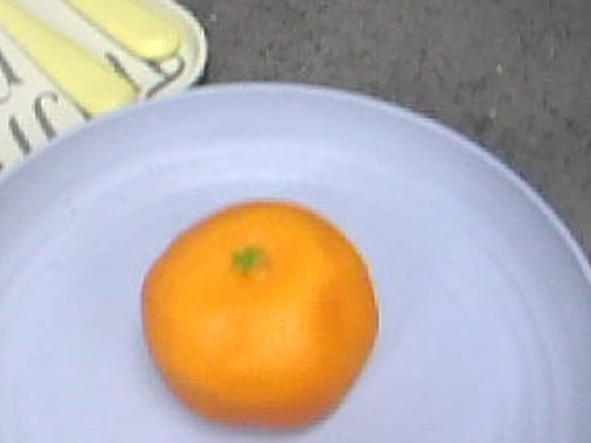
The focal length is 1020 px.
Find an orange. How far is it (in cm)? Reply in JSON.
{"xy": [261, 306], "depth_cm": 28.8}
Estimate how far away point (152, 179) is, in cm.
37.5
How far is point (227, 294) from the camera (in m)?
0.290
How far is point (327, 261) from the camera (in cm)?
29.8
